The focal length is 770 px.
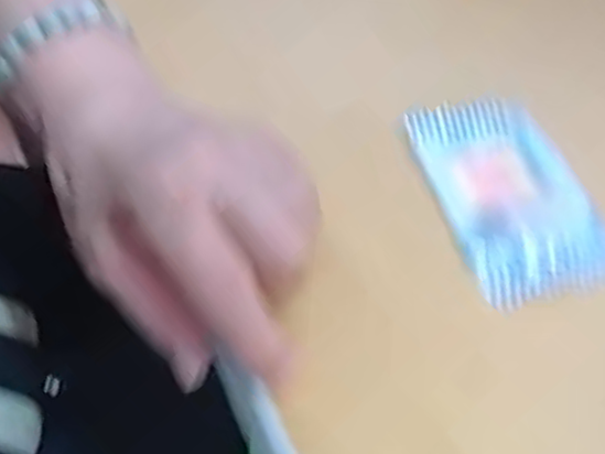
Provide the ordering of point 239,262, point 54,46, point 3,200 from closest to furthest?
1. point 239,262
2. point 54,46
3. point 3,200

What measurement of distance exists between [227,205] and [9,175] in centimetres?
39.4

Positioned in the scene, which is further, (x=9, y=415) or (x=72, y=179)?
(x=9, y=415)

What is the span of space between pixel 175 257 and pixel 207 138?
0.148 ft

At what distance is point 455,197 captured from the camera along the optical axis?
33.6 cm

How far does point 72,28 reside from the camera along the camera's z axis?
0.337 metres

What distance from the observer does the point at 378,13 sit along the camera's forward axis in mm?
674

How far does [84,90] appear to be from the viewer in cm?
32.2

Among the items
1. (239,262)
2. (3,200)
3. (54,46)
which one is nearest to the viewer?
(239,262)

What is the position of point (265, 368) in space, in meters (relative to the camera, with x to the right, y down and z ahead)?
(-0.013, 0.051, 0.273)

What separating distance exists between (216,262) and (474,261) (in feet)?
0.368

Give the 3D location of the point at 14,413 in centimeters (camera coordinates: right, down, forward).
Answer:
(-13.5, 8.9, 36.8)

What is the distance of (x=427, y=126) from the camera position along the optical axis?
0.365m

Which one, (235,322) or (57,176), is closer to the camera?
(235,322)

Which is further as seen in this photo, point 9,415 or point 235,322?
point 9,415

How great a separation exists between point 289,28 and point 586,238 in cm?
45.5

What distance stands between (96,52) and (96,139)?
0.152 ft

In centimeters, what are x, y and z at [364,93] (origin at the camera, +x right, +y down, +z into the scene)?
(5.7, -11.9, 70.0)

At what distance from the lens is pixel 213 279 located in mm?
274

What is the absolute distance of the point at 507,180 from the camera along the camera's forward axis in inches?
13.76

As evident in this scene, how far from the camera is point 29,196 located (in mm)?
619

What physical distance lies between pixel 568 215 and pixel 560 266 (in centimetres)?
3.5

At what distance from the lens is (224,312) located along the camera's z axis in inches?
10.82
